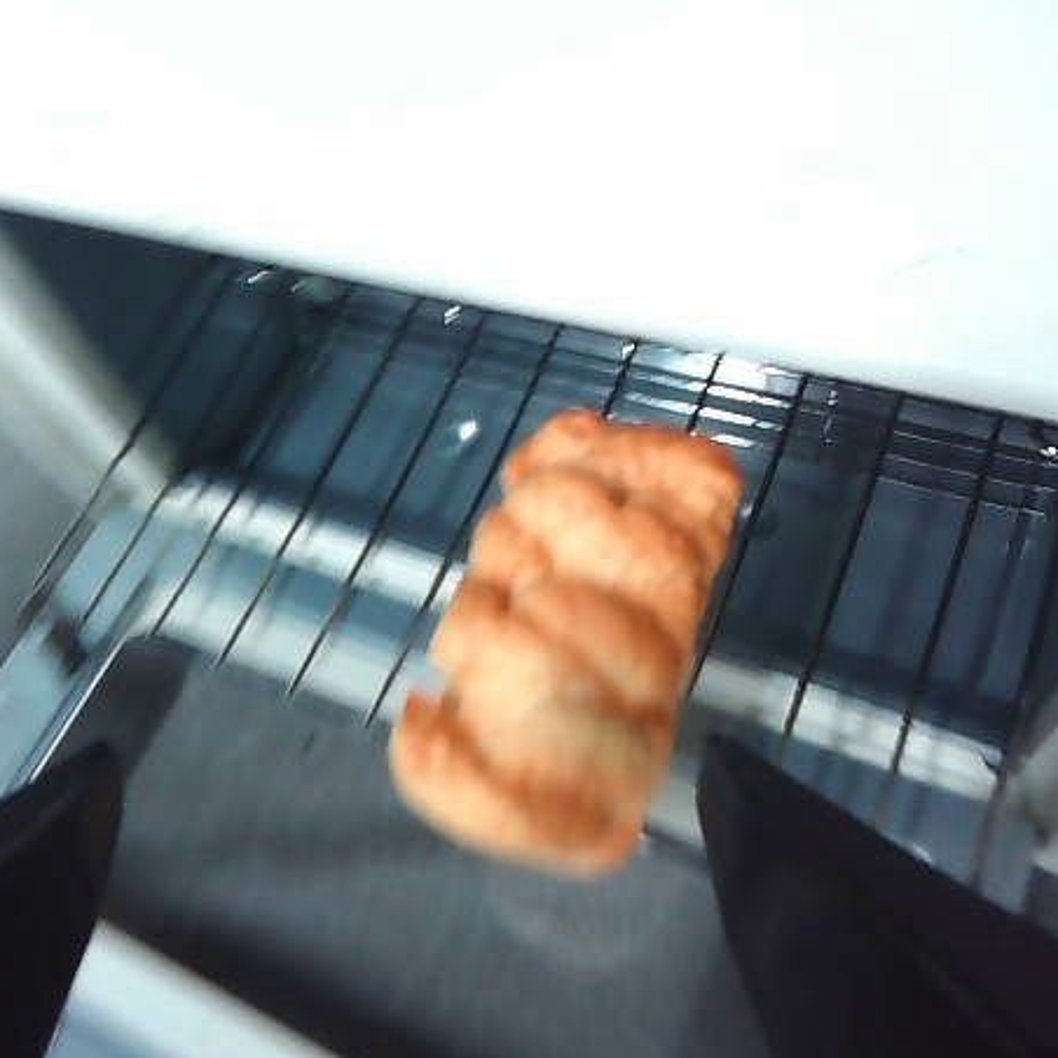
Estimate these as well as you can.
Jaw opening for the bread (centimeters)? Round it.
The physical width of the bread comes out to 5 centimeters.
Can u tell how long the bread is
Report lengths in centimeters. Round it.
The maximum extent of the bread is roughly 10 centimeters.
